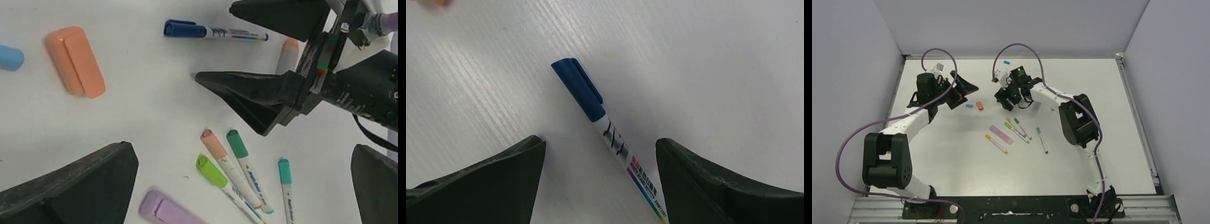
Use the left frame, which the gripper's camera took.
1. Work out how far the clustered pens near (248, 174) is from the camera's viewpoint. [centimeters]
40 centimetres
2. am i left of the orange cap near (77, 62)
no
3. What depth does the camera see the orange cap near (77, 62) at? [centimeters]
23 centimetres
